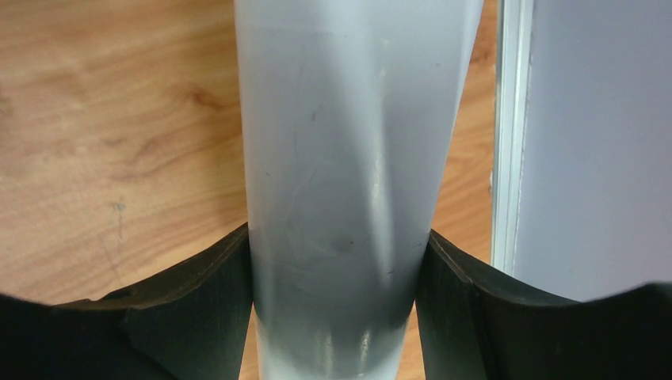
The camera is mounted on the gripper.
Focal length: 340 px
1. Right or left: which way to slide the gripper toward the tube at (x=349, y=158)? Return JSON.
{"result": "right"}
